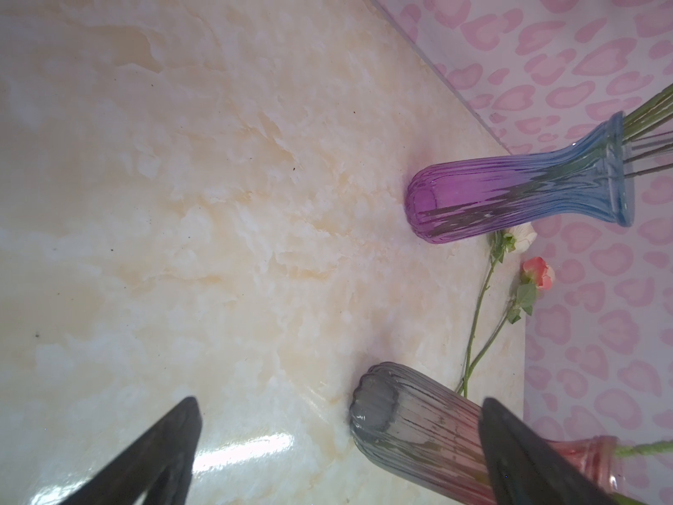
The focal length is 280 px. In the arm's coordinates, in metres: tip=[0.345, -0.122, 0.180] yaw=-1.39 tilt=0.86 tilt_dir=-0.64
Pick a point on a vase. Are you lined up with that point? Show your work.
Vase: pixel (472, 197)
Going straight down, the gripper lands at: (193, 335)
Gap right in the picture ~ 0.285 m
Gap up in the picture ~ 0.132 m
Picture right, in the arm's axes = (cos(yaw), sin(yaw)) = (cos(-1.39), sin(-1.39)) = (0.180, -0.984)
Picture up, in the arm's axes = (-sin(yaw), cos(yaw)) = (0.984, 0.180)
Move = gap right * picture right + gap up * picture up = 0.285 * (0.180, -0.984) + 0.132 * (0.984, 0.180) = (0.181, -0.257) m
Target = tip + move = (0.345, -0.122) + (0.181, -0.257) = (0.526, -0.379) m
Distance to move = sqrt(0.181**2 + (-0.257)**2) = 0.314 m
Lined up (within 0.02 m)? 0.314 >= 0.02, so no
